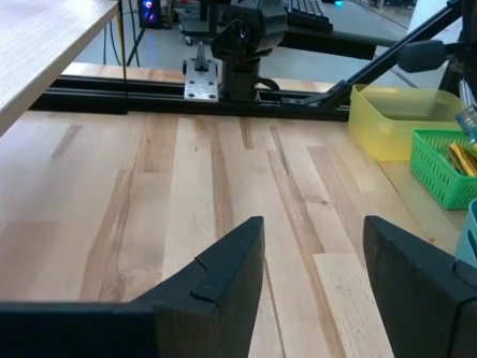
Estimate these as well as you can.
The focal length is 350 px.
Operator: I need the approach-axis distance from the fingertips to the green basket at pixel (456,189).
[1] 27 mm
[2] 122 mm
[3] 58 mm
[4] 261 mm
Robot: 4
Operator: What's the sideways correction so the jaws line up with the green basket at pixel (456,189)?
[1] left by 180 mm
[2] right by 180 mm
Robot: 2
